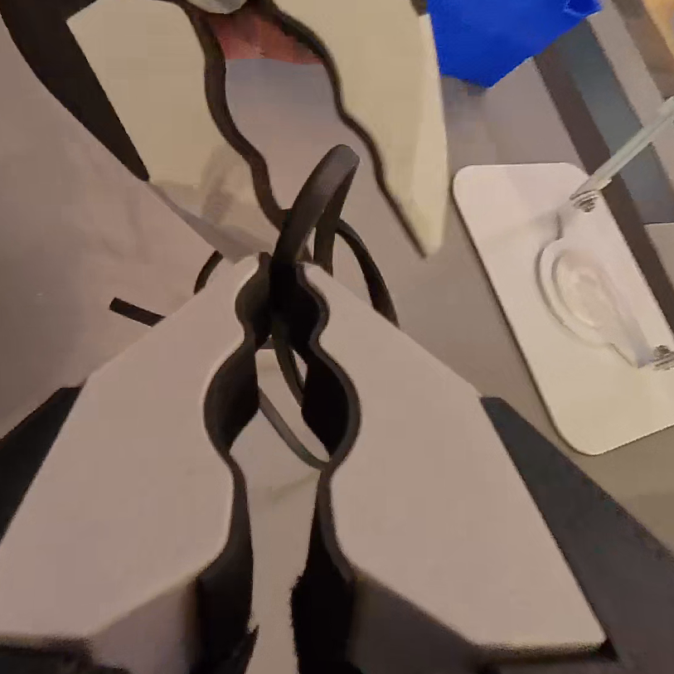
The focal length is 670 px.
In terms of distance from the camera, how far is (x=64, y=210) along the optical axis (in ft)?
1.106

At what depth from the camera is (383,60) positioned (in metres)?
0.153

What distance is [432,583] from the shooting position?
0.232 ft

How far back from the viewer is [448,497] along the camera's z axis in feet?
0.265

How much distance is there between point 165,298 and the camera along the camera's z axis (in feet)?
1.146

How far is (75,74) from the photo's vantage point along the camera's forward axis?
153mm

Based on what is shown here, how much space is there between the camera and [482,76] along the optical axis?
1.834 ft
